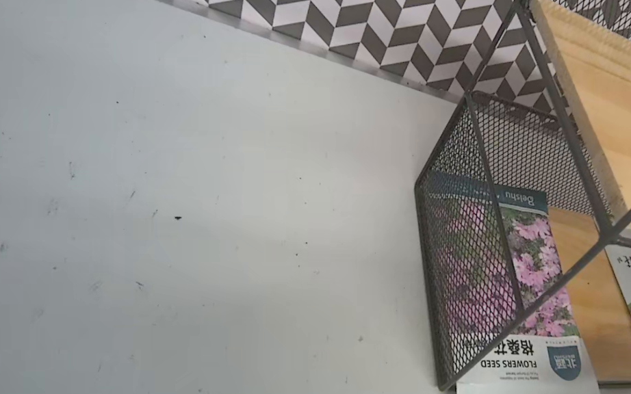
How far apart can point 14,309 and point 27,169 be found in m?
0.077

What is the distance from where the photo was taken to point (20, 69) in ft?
1.109

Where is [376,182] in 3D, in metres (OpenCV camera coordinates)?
(0.052, -0.010, 0.361)

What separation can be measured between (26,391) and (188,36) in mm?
246

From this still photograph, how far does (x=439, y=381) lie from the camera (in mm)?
273

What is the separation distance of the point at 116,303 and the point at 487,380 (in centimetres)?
21.5

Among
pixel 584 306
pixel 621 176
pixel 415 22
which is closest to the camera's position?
pixel 621 176

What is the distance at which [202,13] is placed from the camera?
0.437m

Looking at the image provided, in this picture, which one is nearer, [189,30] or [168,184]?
[168,184]

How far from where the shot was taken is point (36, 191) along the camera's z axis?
29.3 cm

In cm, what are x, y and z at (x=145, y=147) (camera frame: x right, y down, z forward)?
(-9.6, -2.7, 32.6)

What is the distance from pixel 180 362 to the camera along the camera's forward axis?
25.5cm

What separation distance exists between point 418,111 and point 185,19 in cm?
19.9

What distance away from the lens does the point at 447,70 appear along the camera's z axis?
45.6 centimetres

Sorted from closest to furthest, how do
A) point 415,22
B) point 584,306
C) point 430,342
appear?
point 430,342 < point 584,306 < point 415,22

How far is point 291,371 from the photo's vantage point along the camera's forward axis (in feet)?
0.864

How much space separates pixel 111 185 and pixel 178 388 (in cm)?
11.8

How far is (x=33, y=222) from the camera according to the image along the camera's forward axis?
0.283 metres

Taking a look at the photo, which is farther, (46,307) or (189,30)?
(189,30)

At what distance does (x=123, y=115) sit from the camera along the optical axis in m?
0.337

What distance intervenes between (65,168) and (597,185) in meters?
0.282

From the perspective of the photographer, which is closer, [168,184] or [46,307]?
[46,307]

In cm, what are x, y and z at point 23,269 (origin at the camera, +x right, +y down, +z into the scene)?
(-13.1, 3.3, 26.8)
